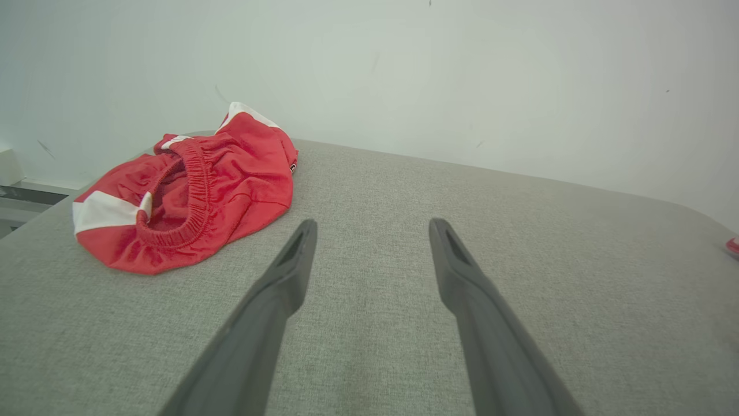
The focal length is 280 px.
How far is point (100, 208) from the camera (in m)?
0.216
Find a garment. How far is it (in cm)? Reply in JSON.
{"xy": [191, 197], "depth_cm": 24.0}
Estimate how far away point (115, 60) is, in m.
0.550
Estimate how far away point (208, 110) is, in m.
0.606
